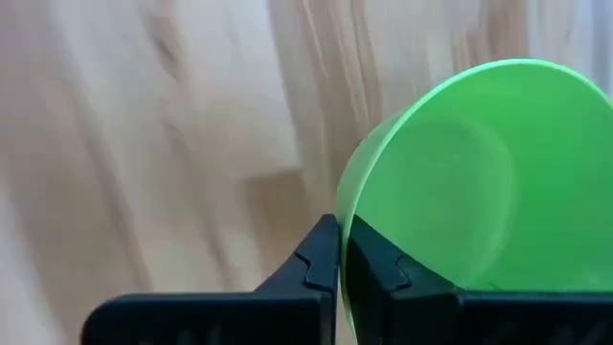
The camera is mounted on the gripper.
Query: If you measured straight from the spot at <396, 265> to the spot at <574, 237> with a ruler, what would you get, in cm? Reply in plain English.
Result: I'd say 11.1 cm.
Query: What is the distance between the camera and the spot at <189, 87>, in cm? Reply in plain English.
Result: About 14.4 cm from the camera.
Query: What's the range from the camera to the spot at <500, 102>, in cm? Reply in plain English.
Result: Approximately 12.4 cm.
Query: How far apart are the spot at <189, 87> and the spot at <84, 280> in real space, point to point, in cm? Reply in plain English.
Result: Straight line: 9.9 cm.
